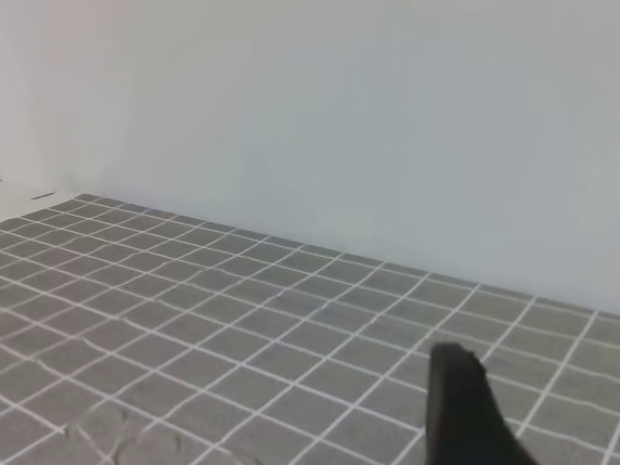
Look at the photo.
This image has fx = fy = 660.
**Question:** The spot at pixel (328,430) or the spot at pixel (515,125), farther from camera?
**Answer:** The spot at pixel (515,125) is more distant.

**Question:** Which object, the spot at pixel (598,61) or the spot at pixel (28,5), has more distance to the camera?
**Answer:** It would be the spot at pixel (28,5).

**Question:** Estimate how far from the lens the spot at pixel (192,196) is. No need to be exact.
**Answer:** Roughly 77 centimetres from the viewpoint.

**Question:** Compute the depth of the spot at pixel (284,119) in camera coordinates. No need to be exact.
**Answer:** I'd say 65 centimetres.

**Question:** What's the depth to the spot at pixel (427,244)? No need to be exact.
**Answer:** The spot at pixel (427,244) sits about 60 centimetres away.

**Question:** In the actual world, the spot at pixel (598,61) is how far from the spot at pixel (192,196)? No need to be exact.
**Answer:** They're about 46 centimetres apart.

